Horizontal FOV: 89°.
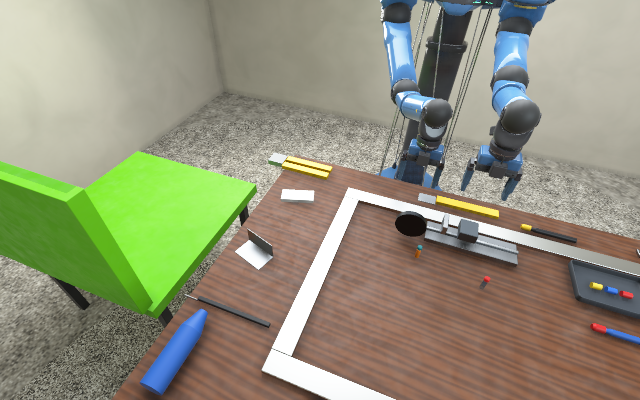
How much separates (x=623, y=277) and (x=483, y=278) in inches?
15.30

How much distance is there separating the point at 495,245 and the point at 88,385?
1677 millimetres

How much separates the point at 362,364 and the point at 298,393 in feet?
0.498

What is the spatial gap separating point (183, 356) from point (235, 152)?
210.8 cm

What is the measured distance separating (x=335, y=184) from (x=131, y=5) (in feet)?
6.856

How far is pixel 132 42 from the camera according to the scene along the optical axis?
2287 mm

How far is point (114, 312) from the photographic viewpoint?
1623mm

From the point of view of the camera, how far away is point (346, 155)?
8.731 feet

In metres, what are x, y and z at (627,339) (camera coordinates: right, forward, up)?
(0.732, 0.782, -0.332)

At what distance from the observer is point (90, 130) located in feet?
7.107

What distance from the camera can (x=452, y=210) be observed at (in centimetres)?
110.3

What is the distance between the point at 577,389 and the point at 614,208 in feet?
7.259

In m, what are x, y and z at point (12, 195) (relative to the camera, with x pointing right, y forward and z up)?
(-0.774, 0.827, 0.011)

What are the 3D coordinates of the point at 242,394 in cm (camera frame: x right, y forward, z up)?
(-16.1, 68.1, -40.4)

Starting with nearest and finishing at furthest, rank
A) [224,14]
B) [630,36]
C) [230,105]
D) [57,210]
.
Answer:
1. [57,210]
2. [630,36]
3. [224,14]
4. [230,105]

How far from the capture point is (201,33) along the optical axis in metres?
2.900

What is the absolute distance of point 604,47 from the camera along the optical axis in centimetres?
212.3

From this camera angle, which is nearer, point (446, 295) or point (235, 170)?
point (446, 295)

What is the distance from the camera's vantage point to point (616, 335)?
78.7 cm

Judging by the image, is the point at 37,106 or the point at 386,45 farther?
the point at 37,106

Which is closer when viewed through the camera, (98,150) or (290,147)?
(98,150)

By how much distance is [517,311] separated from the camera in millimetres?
838

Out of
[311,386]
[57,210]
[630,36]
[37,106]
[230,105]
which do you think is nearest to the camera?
[311,386]
